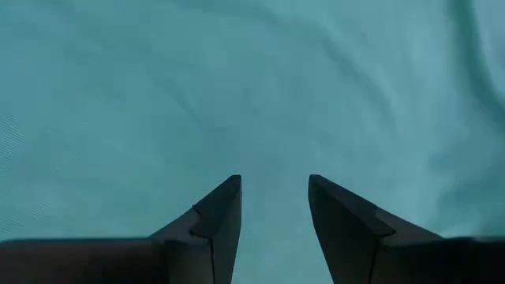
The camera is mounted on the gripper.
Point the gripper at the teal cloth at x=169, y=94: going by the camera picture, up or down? Up.
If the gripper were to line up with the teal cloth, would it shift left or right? Left.
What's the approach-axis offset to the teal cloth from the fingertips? 57 mm.
